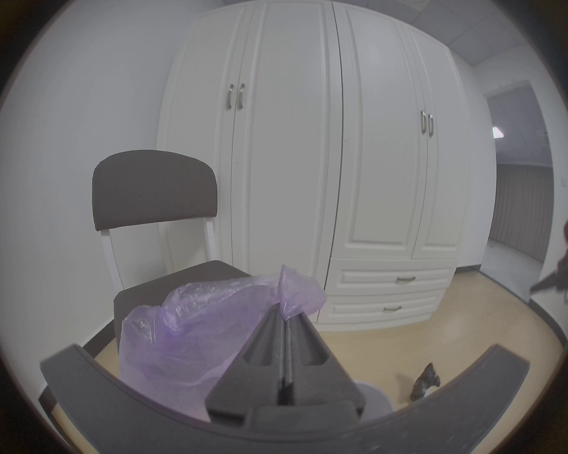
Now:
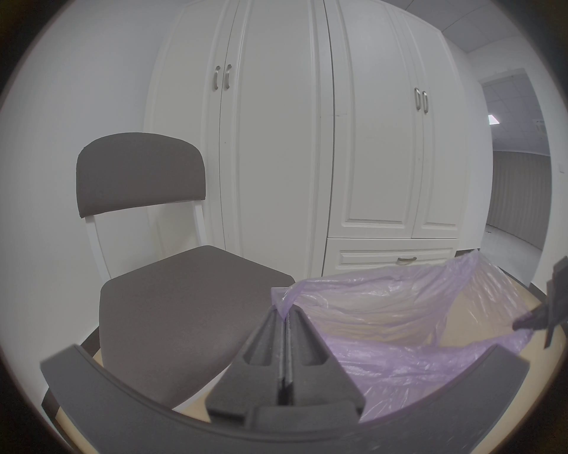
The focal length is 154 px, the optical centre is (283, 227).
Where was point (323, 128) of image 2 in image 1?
[331, 153]
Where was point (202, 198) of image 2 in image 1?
[214, 215]
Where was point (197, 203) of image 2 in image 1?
[208, 220]
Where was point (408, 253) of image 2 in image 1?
[408, 273]
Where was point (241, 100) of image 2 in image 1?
[254, 122]
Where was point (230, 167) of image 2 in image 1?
[241, 187]
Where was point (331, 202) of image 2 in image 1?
[336, 224]
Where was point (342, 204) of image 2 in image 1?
[346, 227]
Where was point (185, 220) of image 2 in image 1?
[194, 234]
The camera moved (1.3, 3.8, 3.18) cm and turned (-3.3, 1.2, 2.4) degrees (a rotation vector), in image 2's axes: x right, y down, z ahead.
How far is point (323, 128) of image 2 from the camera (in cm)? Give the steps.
Match in image 1: (331, 153)
Lens distortion: too large to triangulate
Depth by eye ≈ 45.3 cm
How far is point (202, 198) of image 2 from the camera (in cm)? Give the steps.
Match in image 1: (214, 215)
Lens distortion: too large to triangulate
Depth by eye ≈ 48.2 cm
